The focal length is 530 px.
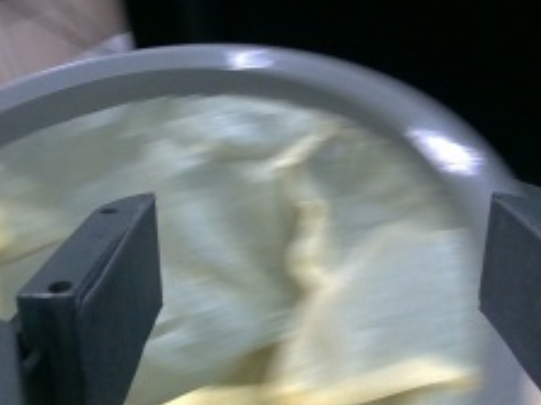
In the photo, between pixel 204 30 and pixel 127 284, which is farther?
pixel 204 30

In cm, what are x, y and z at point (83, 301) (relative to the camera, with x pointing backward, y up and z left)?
(-7.0, -1.3, 2.5)

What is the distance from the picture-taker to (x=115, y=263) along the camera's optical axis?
3.13 inches

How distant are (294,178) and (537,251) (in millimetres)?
174

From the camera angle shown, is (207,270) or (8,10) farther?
(8,10)

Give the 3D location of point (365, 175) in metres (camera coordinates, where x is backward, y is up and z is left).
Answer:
(-0.239, 0.012, -0.043)

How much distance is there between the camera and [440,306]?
7.00 inches

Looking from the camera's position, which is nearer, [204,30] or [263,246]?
[263,246]

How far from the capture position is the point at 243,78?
26.4 centimetres

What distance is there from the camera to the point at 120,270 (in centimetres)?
8.2

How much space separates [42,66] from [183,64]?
60.25 inches

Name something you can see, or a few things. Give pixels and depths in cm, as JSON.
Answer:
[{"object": "crumpled bag", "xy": [253, 221], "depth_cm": 26.2}]

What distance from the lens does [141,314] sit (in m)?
0.091

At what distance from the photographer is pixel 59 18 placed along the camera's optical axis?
5.198 ft

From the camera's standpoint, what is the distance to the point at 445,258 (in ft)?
0.626

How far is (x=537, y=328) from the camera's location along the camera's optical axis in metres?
0.085

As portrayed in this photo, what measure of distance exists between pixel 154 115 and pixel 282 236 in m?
0.092
